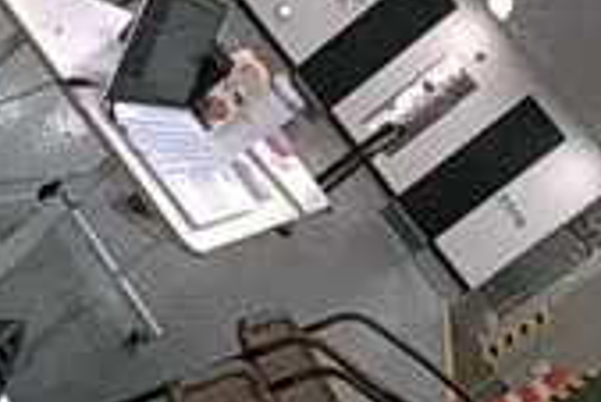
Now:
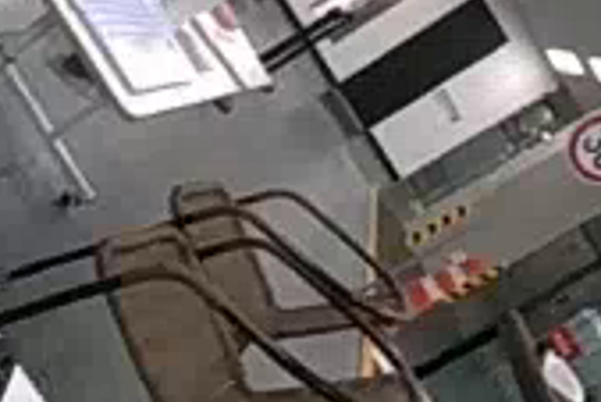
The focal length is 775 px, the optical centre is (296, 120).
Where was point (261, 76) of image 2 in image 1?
[319, 198]
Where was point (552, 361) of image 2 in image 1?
out of view
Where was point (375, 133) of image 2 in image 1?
[439, 244]
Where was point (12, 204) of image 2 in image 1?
[80, 347]
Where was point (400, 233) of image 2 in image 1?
[476, 348]
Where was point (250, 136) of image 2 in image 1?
[313, 260]
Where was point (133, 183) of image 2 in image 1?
[200, 318]
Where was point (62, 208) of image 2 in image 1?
[131, 348]
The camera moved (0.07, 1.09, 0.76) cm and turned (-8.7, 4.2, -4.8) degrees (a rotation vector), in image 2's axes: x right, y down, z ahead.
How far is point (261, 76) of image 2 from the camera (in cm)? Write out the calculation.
Same point in image 1: (319, 198)
Lens distortion: small
With the camera's turn undone = (319, 198) rotated by (8.7, -4.2, 4.8) degrees = (260, 79)
Parallax in y = 79 - 76 = 3 px, too small to triangulate
Depth ≈ 212.4 cm
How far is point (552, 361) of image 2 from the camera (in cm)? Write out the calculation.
Same point in image 1: out of view, so can't triangulate
Depth ≈ 174.3 cm
